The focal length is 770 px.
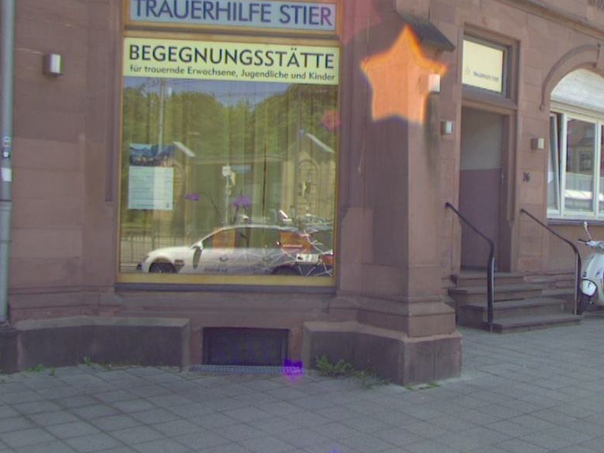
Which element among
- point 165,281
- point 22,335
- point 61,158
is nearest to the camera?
point 22,335

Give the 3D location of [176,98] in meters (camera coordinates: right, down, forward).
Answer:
(-1.28, -1.25, 7.86)

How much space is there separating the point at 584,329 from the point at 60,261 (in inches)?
268

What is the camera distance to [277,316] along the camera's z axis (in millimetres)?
7092

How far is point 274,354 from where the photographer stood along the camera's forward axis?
7.26 metres

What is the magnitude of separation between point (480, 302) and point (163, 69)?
5095 mm

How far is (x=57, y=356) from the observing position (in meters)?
6.62

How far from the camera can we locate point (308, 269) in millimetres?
7472

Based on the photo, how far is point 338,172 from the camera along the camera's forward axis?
7432mm

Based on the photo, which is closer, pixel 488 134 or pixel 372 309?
pixel 372 309

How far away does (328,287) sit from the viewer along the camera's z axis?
735 cm

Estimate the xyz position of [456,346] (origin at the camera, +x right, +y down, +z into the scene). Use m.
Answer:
(1.71, 1.28, 8.52)

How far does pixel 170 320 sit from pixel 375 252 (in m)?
1.97

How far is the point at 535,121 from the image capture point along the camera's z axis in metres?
11.6

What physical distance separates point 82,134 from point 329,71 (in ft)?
7.89

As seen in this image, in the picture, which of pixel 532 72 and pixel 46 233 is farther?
pixel 532 72

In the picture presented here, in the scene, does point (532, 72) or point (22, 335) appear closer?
point (22, 335)

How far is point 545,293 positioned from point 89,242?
23.0 ft

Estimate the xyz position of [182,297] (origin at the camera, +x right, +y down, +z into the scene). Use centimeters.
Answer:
(-112, 64, 719)

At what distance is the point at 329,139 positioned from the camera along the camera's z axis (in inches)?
308

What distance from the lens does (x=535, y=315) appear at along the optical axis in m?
10.3

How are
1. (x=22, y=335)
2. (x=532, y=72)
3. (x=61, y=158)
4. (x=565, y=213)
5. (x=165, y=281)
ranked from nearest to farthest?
(x=22, y=335)
(x=61, y=158)
(x=165, y=281)
(x=532, y=72)
(x=565, y=213)

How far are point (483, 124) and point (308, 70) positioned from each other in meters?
5.16
